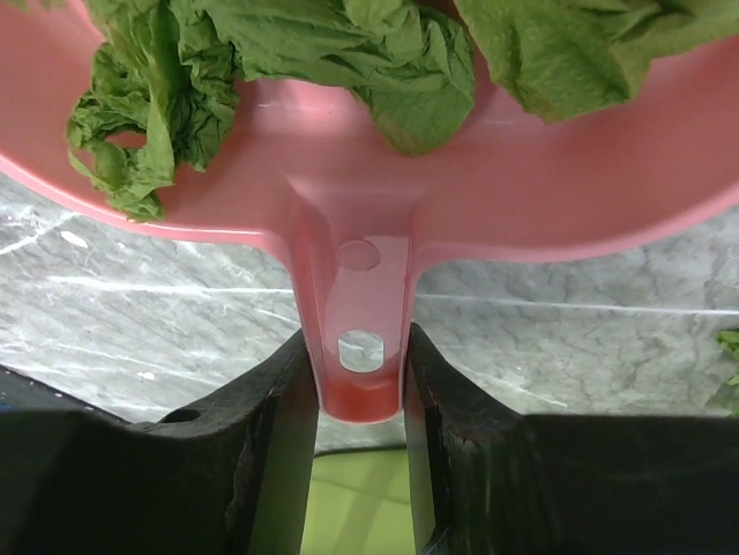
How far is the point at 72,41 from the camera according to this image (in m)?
0.09

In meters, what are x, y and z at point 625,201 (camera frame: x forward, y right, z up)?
(0.084, 0.046, 0.014)

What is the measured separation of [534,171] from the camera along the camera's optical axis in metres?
0.10

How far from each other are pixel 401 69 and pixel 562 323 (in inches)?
4.63

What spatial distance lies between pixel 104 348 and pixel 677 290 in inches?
9.22

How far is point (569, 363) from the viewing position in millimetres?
183

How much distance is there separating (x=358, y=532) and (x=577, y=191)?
0.23 meters

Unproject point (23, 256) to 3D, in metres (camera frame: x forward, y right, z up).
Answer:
(0.156, -0.123, 0.007)

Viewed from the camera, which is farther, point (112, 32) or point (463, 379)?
point (463, 379)

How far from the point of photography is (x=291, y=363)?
10.3 cm

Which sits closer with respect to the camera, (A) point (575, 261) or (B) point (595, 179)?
(B) point (595, 179)

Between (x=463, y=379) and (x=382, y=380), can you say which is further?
(x=382, y=380)

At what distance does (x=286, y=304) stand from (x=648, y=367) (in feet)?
0.47

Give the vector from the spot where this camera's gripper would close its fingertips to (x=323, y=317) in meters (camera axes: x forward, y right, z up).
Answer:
(-0.027, -0.009, 0.007)

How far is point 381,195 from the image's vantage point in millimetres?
97

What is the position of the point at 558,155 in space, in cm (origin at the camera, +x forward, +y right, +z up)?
(9.6, 3.8, 2.5)

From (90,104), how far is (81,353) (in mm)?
181

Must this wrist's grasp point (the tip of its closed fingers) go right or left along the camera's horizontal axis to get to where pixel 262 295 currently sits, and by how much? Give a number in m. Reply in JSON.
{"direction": "left", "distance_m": 0.036}

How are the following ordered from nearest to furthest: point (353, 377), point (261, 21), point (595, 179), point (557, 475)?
point (557, 475) < point (261, 21) < point (595, 179) < point (353, 377)

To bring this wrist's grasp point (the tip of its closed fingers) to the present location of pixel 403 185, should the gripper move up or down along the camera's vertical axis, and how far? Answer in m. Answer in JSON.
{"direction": "up", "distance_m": 0.038}

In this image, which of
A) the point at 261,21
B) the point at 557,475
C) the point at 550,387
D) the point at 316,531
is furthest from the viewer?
the point at 316,531

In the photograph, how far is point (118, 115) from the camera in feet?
0.25

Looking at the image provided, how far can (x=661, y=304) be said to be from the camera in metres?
0.15

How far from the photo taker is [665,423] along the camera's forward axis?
33 mm

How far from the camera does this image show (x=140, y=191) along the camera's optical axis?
0.08m

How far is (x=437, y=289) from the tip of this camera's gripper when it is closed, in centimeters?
2.8

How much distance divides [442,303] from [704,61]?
9.9cm
